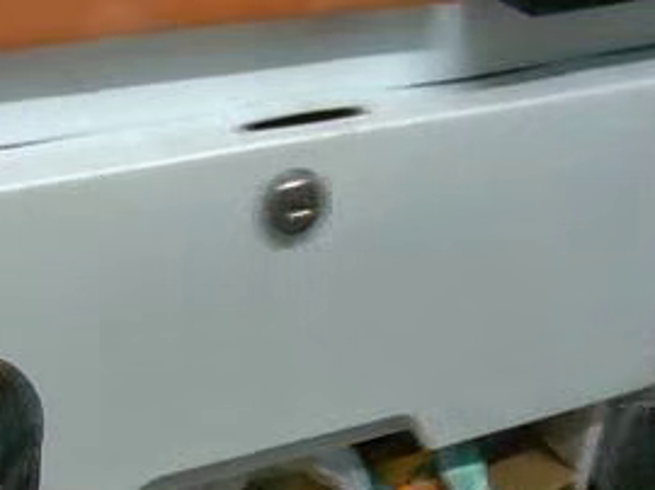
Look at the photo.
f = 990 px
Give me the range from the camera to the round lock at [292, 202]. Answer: Somewhere near 0.303 metres.
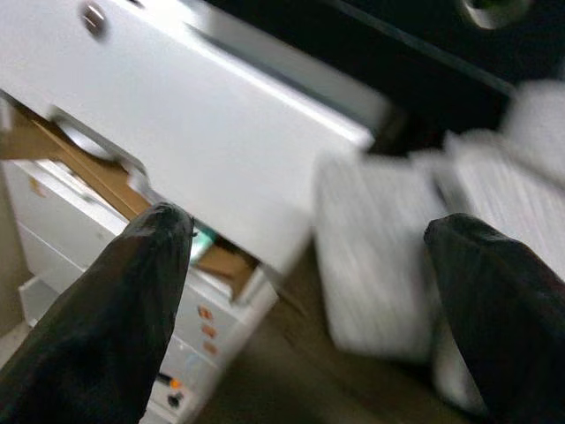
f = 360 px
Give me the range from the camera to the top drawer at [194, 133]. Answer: Somewhere near 0.274 metres.
